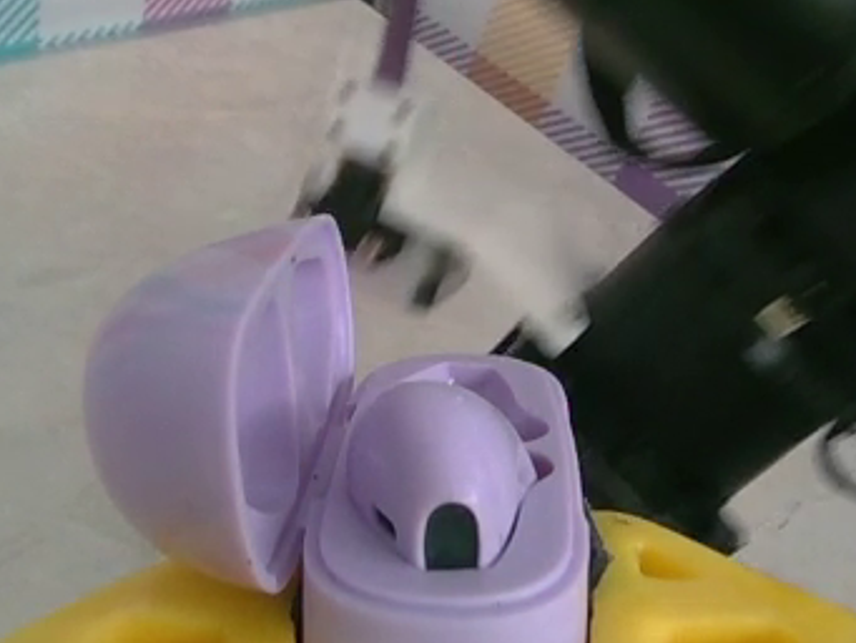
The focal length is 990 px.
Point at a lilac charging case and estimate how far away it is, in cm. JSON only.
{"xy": [242, 445], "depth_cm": 6.4}
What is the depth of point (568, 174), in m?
0.760
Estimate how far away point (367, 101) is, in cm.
21.7
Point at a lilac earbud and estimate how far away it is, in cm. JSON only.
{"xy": [438, 463], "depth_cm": 6.5}
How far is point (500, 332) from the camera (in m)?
0.589
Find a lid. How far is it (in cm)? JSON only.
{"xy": [219, 375], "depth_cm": 6.2}
